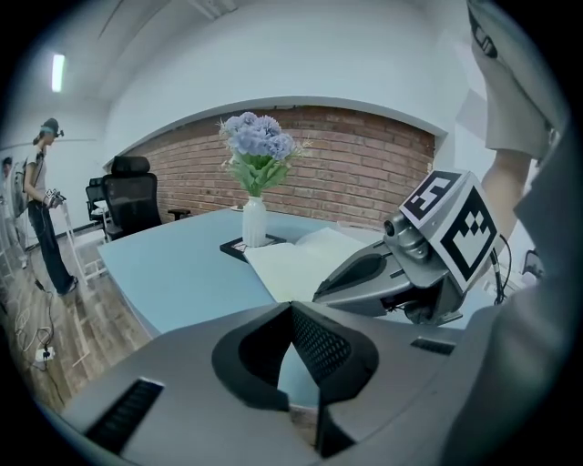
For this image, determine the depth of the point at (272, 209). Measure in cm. The range from the camera to the point at (272, 209) is 86.0 centimetres.
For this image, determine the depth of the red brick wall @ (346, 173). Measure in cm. The range from the camera to the red brick wall @ (346, 173) is 70.6 centimetres.
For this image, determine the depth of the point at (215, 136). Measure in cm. The range from the camera to the point at (215, 136) is 79.2 centimetres.
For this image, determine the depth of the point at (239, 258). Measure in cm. The range from the camera to the point at (239, 258) is 29.2 centimetres.
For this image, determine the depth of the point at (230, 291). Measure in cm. The range from the camera to the point at (230, 291) is 20.0 centimetres.
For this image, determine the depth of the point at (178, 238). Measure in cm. The range from the camera to the point at (178, 238) is 33.6 centimetres.
